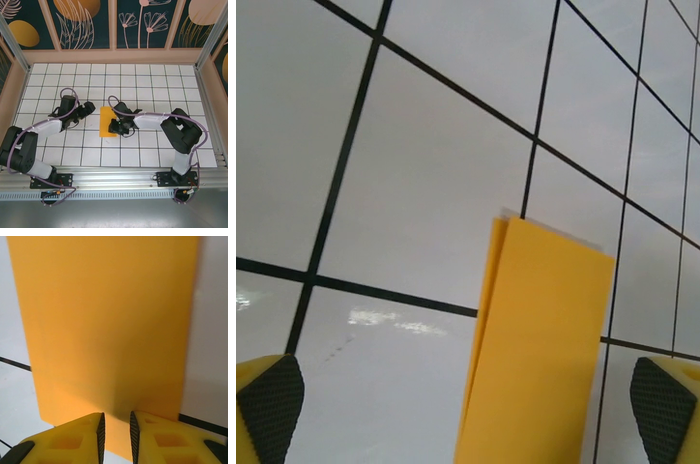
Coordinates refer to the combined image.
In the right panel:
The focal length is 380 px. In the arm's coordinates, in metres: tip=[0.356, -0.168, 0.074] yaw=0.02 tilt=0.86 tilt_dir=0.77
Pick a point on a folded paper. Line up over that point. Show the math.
Folded paper: at (542, 338)
Going straight down, the gripper lands at: (353, 335)
Offset right in the image ≈ 0.109 m
Offset up in the image ≈ -0.014 m
Image right, in the arm's axes = (cos(yaw), sin(yaw)) = (cos(0.02), sin(0.02)) = (1.000, 0.020)
Image up, in the arm's axes = (-sin(yaw), cos(yaw)) = (-0.020, 1.000)
Move = offset right × image right + offset up × image up = 0.109 × (1.000, 0.020) + (-0.014) × (-0.020, 1.000) = (0.109, -0.012) m
Goal = tip + move = (0.356, -0.168) + (0.109, -0.012) = (0.465, -0.180) m
Distance to move = √(0.109² + (-0.012)²) = 0.110 m
Lined up already (within 0.02 m)? 0.110 ≥ 0.02, so no
